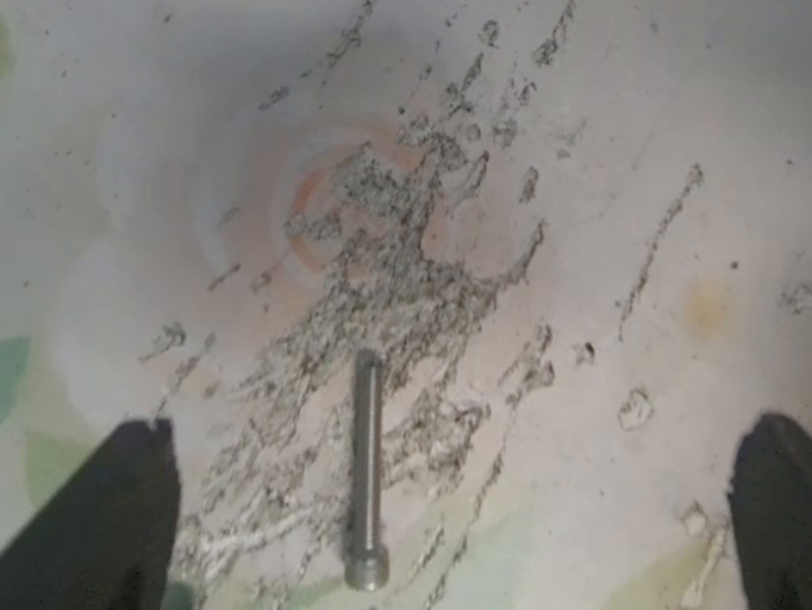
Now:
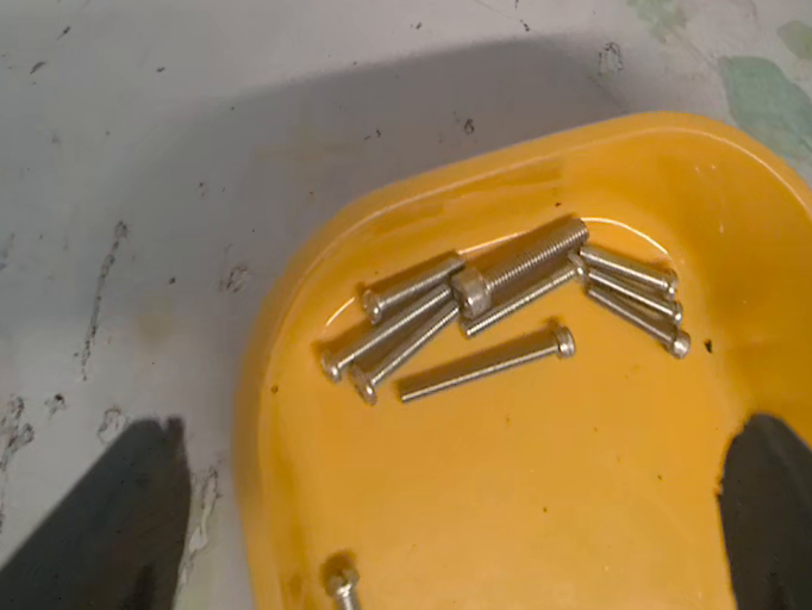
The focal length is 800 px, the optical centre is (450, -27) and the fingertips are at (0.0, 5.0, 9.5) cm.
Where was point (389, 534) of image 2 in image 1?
out of view
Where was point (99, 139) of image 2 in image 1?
[697, 49]
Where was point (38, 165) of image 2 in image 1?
[628, 48]
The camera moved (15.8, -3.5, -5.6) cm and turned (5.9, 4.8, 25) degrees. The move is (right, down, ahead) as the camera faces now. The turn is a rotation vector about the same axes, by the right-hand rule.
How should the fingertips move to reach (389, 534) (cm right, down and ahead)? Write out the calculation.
In image 1: out of view, so can't triangulate
Estimated depth ≈ 22.5 cm
Right of the camera ≈ -1.7 cm
Down from the camera ≈ 14.7 cm
Offset = (right, down, depth) - fingertips = (-1.7, 14.7, 22.5) - (0.0, 5.0, 9.5) = (-1.7, 9.7, 13.0) cm
Between the fingers? no
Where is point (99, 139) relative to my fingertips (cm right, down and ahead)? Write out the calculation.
In image 1: (697, 49)
Lens distortion: small
Without the rotation = (697, 49) rotated by (-5.9, -4.8, -25) degrees = (655, 31)
Shift in x = 655 - 99 = 556 px
Pixels from centre = 655 - 450 = 205 px
Depth = (focal length · move right - pixels from centre · move ahead) / shift = (800 · 15.8 - 205 · (-5.6)) / 556 = (12640 - (-1148)) / 556 = 13788 / 556 = 24.8 cm
Right of the camera ≈ -10.9 cm
Down from the camera ≈ 4.8 cm
Offset = (right, down, depth) - fingertips = (-10.9, 4.8, 24.8) - (0.0, 5.0, 9.5) = (-10.9, -0.2, 15.3) cm
Between the fingers? no
